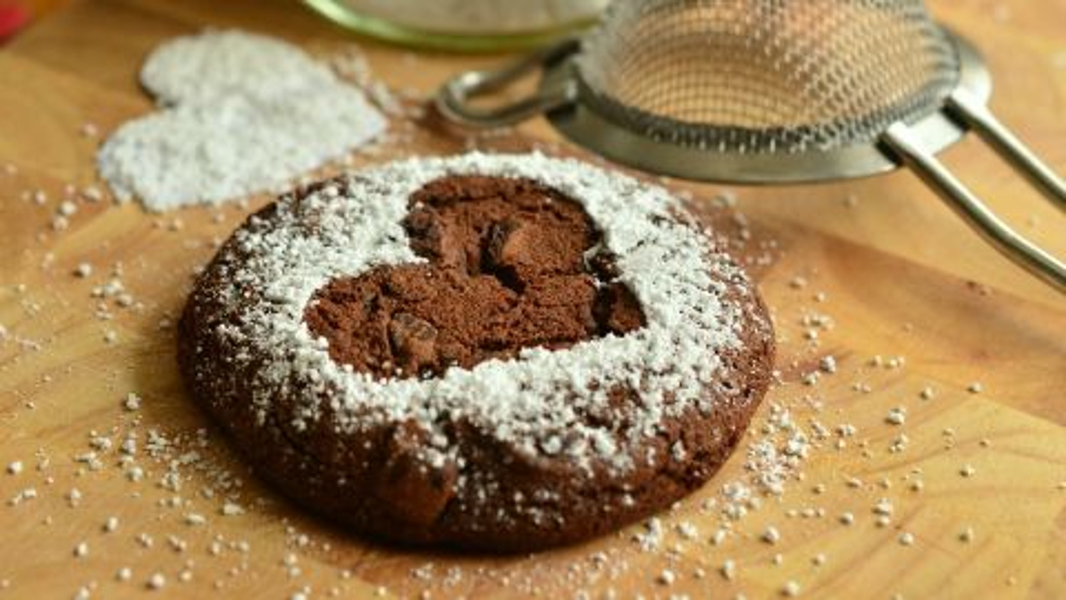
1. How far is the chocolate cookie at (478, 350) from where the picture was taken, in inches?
The chocolate cookie at (478, 350) sits about 12.7 inches away.
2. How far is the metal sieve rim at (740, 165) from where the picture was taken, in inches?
The metal sieve rim at (740, 165) sits about 14.9 inches away.
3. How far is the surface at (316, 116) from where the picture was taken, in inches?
The surface at (316, 116) sits about 15.7 inches away.
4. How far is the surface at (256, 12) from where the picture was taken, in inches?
The surface at (256, 12) sits about 17.2 inches away.
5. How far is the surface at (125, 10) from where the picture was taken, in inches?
The surface at (125, 10) sits about 17.1 inches away.
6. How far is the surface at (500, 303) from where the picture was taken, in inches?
The surface at (500, 303) sits about 13.0 inches away.
